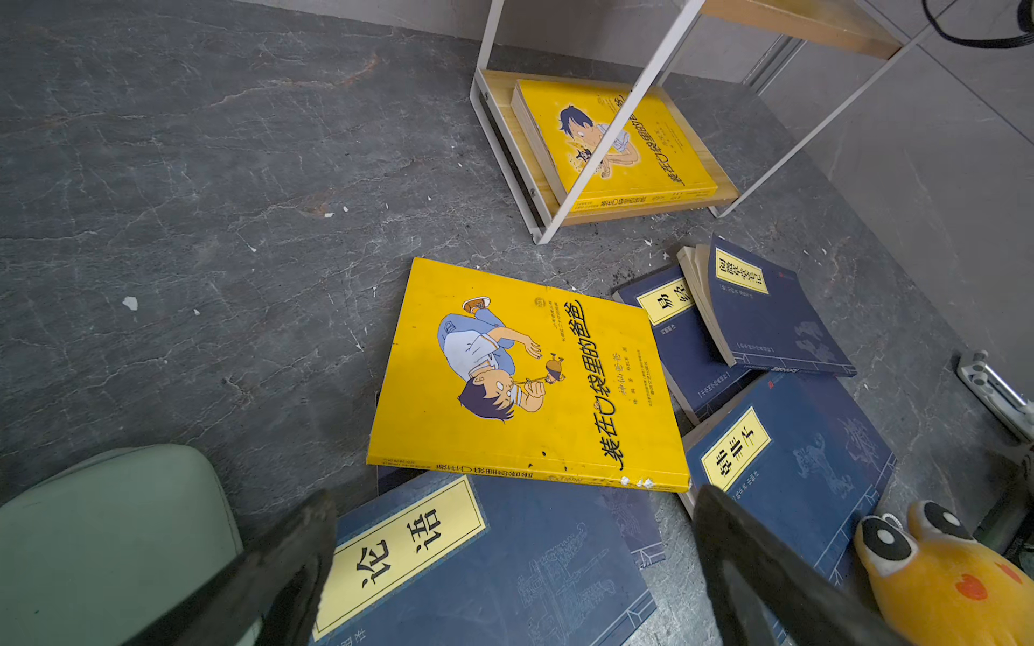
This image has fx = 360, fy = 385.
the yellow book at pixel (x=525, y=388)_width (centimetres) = 15
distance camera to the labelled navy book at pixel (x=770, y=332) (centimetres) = 37
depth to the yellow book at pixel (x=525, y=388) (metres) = 0.25
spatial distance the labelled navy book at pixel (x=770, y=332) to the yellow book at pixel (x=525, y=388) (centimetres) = 28
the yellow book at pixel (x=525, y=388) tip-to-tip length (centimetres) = 21
